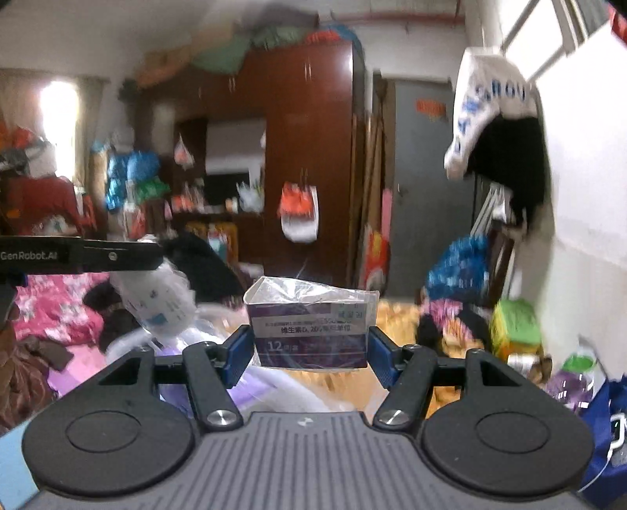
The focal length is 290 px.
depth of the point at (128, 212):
268.9 cm.
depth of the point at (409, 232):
253.7 cm.
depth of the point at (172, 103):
272.1 cm.
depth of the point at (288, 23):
217.7 cm.
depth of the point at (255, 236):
273.6 cm.
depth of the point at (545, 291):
86.4 cm.
